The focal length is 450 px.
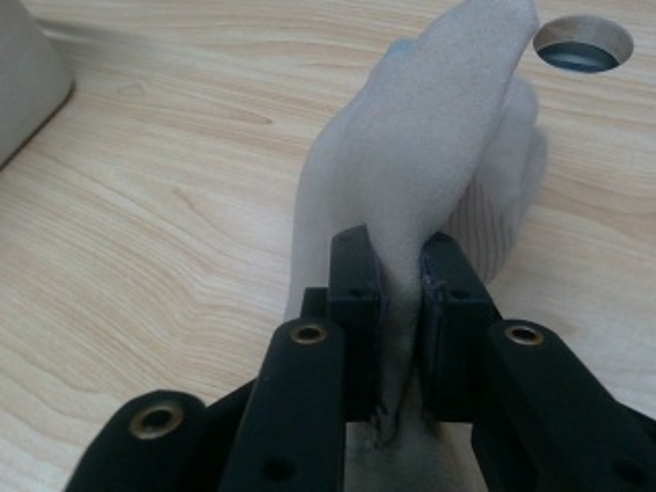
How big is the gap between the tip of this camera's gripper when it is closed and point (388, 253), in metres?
0.014

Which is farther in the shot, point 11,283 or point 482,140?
point 11,283

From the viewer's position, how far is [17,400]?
0.185 metres

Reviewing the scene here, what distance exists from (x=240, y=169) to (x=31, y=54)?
142mm

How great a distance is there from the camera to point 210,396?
17.1cm

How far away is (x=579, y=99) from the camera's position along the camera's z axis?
0.708ft

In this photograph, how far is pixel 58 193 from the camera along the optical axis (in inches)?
9.59

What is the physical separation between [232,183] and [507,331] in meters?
0.178

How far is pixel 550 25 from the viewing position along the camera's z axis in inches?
9.80

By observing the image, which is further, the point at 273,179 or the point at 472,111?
the point at 273,179

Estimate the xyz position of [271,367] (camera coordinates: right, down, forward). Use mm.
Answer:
(-8, 18, 65)

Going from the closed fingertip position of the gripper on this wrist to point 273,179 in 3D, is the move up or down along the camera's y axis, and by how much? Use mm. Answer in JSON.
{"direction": "up", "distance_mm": 40}

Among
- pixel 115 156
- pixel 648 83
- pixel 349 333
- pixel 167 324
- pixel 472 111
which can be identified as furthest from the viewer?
pixel 115 156

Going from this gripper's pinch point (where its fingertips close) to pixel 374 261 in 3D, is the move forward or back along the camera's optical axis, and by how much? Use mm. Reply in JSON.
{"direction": "back", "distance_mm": 18}

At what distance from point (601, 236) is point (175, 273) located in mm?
183

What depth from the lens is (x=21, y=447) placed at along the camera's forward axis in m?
0.174

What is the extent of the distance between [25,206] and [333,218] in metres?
0.194

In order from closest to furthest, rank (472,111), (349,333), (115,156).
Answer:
1. (349,333)
2. (472,111)
3. (115,156)

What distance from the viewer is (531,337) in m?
0.071

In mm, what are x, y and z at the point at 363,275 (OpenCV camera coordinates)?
(7, 6, 86)

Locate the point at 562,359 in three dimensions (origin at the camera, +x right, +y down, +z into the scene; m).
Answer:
(0.035, 0.017, 0.065)

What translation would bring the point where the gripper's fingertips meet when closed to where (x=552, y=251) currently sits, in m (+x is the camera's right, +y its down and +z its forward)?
(0.078, -0.004, 0.065)

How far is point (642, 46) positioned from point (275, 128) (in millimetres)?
199

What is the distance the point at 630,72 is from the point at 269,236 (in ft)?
0.654

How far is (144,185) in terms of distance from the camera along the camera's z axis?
23.6 cm

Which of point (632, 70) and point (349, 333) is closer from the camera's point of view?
point (349, 333)

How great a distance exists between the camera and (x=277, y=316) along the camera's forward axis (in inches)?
7.25
